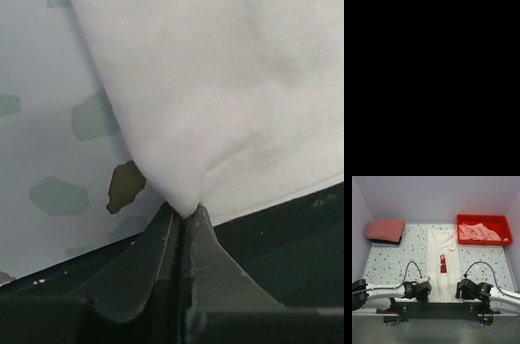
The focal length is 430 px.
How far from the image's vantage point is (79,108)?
0.120 metres

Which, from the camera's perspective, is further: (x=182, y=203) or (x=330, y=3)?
(x=182, y=203)

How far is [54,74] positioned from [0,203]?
43 mm

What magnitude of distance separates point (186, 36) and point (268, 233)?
0.294ft

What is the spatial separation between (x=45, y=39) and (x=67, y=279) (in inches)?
3.33

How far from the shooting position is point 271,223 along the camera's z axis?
16.8 centimetres

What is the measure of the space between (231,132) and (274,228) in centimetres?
5.4

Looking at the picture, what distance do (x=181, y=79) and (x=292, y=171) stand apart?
0.187 ft

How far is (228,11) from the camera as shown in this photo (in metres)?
0.114

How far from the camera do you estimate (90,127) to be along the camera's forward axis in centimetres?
12.5

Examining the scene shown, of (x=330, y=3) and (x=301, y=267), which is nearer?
(x=330, y=3)

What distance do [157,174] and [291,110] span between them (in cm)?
4.8

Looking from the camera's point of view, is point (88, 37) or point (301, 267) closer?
point (88, 37)

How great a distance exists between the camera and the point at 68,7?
10.4 centimetres

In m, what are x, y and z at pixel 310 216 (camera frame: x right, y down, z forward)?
(0.056, 0.018, 0.173)

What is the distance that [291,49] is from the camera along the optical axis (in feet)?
0.412

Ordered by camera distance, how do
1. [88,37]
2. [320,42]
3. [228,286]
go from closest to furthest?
[228,286], [88,37], [320,42]

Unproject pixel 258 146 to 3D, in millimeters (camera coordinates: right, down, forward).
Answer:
(29, -8, 142)

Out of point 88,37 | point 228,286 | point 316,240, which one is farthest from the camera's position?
point 316,240

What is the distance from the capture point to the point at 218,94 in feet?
0.421

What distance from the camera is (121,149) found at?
0.433 feet

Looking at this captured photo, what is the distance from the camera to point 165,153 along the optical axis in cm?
13.1

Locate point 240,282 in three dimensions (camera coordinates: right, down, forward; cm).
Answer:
(1.3, 2.1, 8.3)
